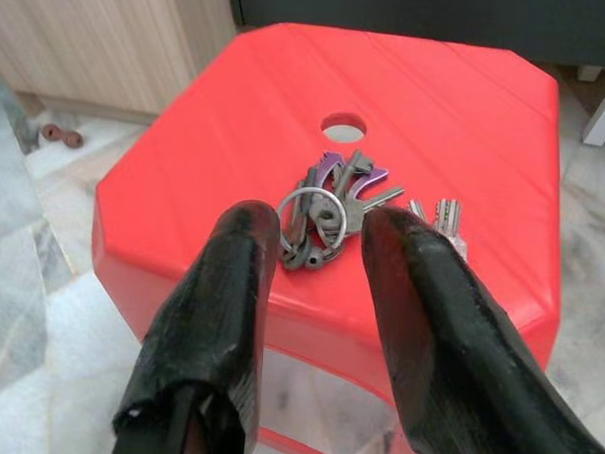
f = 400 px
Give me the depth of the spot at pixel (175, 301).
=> Approx. 0.062 metres
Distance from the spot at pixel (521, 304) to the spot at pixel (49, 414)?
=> Approx. 0.696 metres
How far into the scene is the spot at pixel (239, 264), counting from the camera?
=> Approx. 0.066 metres
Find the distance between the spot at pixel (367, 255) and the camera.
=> Approx. 0.102 metres
